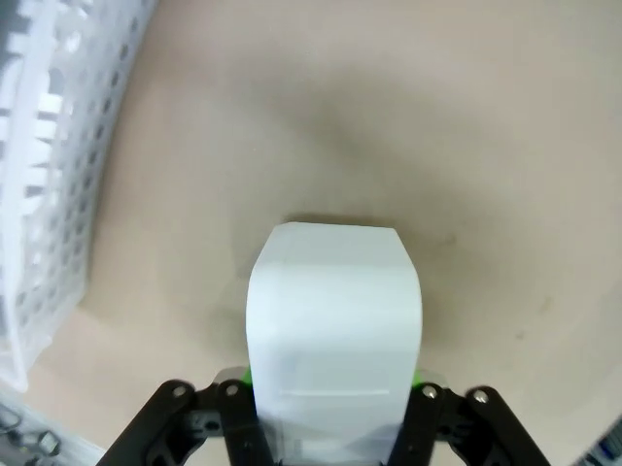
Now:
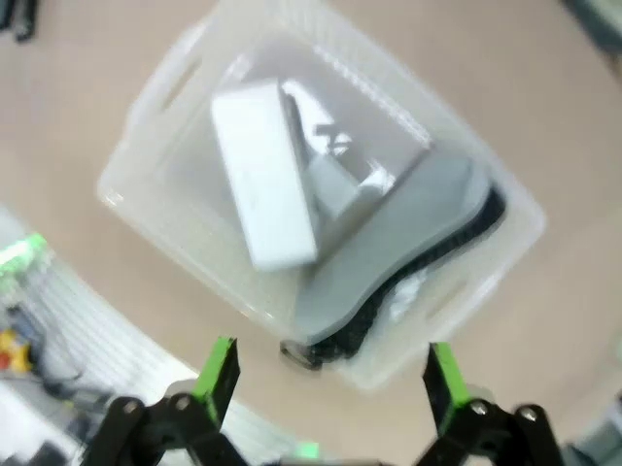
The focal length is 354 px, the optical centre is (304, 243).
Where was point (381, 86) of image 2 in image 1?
out of view
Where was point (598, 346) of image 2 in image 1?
[594, 247]
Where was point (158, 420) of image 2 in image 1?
on the gripper
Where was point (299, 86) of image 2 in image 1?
out of view
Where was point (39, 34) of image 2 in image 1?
out of view
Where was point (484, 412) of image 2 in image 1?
on the gripper
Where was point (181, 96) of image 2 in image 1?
out of view
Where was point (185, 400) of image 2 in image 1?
on the gripper
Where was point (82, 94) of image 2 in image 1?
out of view
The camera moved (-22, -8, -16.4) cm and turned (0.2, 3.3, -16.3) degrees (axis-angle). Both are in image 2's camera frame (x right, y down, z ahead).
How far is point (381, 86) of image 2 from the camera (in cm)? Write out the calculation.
Match in image 1: out of view, so can't triangulate
Depth by eye ≈ 26.7 cm
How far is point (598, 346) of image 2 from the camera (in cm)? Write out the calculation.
Match in image 1: (594, 247)
Lens distortion: too large to triangulate
Depth by eye ≈ 30.1 cm
